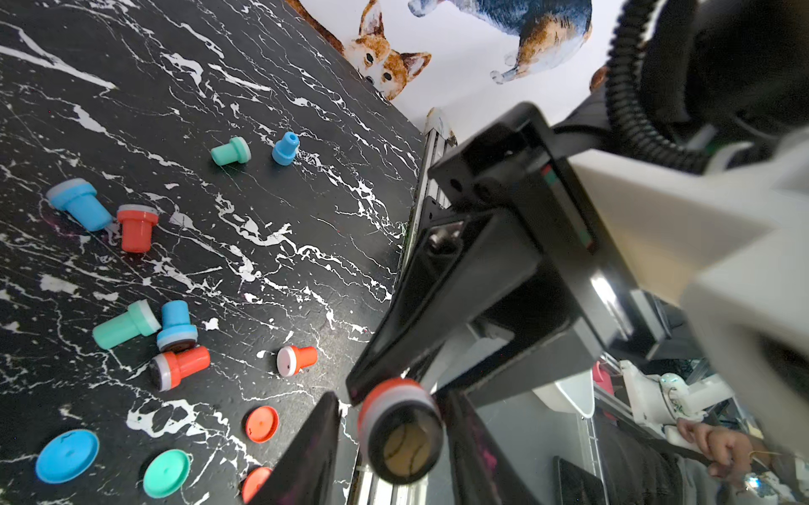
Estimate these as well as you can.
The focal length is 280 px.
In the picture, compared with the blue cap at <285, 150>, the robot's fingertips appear lower.
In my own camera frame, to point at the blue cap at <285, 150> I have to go up.
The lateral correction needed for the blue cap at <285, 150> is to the left.
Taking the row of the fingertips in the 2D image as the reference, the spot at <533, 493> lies below it.
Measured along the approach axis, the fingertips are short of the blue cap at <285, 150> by 0.299 meters.
